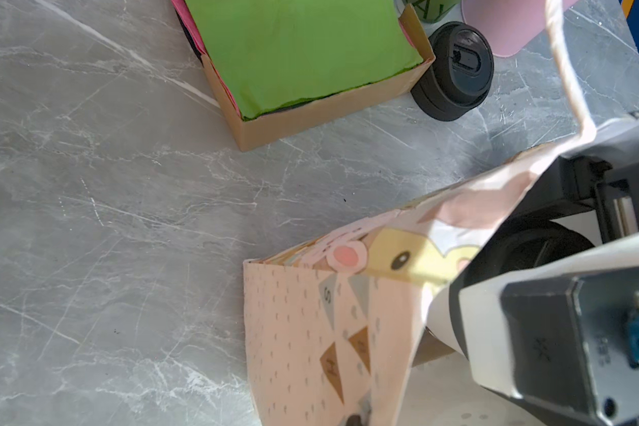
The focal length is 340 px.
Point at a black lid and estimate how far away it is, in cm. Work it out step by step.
Position in the image: (451, 90)
Opposite edges: (431, 64), (490, 84)
Size in pixels = √((490 - 431)² + (84 - 64)²) = 62 px
Real size ≈ 6.8 cm
Distance from the camera = focal length × real size / size in pixels = 340 × 6.8 / 62 = 37.3 cm
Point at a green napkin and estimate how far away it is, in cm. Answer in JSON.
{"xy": [291, 7], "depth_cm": 31.3}
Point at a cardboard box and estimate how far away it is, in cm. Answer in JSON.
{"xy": [254, 133], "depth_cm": 29.9}
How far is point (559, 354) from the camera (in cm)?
8.4
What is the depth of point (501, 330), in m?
0.103
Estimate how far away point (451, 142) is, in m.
0.408
